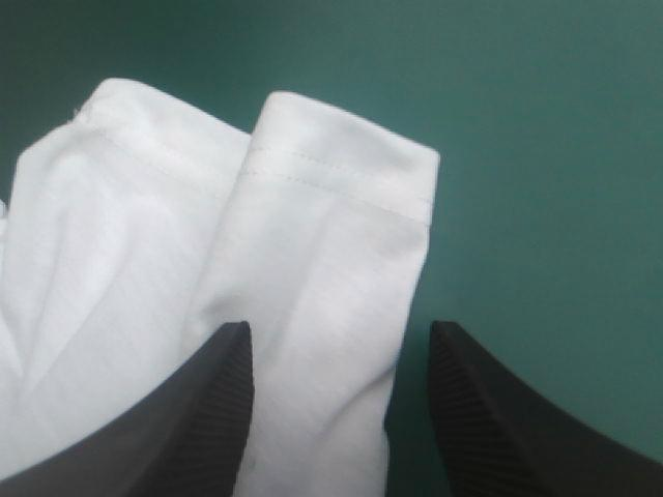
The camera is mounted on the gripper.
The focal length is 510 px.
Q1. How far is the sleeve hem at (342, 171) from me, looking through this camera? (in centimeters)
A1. Its depth is about 14.8 cm.

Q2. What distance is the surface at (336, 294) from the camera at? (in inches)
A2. It's about 5.4 in away.

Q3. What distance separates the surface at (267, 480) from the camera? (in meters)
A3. Around 0.127 m.

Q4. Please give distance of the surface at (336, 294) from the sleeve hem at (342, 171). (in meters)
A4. Roughly 0.036 m.

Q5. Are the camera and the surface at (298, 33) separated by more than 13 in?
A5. no

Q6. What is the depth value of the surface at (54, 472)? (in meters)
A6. About 0.064 m from the camera.

